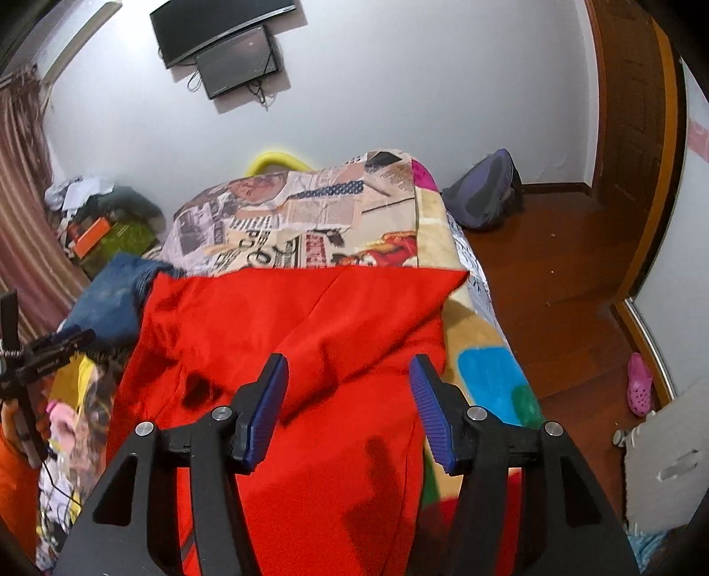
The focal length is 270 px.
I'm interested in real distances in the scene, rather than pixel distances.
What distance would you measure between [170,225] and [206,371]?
1.726 metres

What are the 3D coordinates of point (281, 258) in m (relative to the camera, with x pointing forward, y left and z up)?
(0.485, 0.118, 0.061)

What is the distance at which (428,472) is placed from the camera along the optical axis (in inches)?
7.47

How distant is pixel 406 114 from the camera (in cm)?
115.0

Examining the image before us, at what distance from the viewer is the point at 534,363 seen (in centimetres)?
75.0

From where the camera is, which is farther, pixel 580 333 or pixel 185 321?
pixel 580 333

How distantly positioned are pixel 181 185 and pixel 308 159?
0.801 meters

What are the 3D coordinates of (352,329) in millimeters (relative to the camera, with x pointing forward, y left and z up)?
(258, -5, -35)

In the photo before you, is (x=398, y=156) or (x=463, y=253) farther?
(x=398, y=156)

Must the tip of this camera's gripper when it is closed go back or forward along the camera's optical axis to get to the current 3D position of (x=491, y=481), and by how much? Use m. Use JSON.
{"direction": "back", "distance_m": 0.083}

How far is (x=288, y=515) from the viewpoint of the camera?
6.07 inches

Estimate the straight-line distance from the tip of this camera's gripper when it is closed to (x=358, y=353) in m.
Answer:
0.120

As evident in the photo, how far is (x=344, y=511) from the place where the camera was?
0.498ft

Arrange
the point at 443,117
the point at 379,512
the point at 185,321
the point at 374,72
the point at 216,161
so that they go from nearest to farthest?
the point at 379,512
the point at 185,321
the point at 374,72
the point at 443,117
the point at 216,161

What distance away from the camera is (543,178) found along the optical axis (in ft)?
4.377

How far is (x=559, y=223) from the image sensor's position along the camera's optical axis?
1167 mm

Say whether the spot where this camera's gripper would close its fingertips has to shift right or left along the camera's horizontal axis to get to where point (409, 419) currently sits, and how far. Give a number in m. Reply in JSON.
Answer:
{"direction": "right", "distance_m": 0.051}

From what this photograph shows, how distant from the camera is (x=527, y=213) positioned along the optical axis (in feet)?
4.200

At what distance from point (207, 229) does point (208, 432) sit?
0.702 meters

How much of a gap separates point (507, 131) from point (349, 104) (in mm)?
895

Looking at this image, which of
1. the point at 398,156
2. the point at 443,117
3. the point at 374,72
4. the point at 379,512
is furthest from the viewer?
the point at 443,117

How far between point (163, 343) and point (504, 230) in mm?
1473

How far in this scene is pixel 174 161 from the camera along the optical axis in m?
1.235

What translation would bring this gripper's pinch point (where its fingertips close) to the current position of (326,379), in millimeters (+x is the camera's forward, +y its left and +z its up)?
(107, 19, -41)

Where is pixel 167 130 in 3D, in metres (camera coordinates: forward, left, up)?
(1.091, 1.009, 0.917)

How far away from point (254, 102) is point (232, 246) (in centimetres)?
98.9

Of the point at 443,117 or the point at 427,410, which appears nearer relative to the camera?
the point at 427,410
